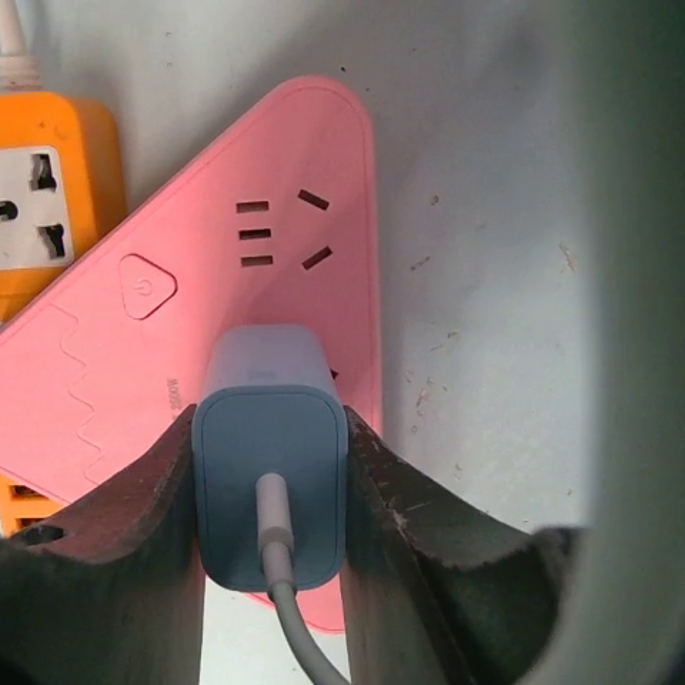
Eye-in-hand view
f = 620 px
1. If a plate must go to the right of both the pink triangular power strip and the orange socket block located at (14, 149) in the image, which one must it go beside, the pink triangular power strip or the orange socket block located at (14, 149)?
The pink triangular power strip.
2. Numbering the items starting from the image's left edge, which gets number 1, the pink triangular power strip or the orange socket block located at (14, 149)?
The orange socket block.
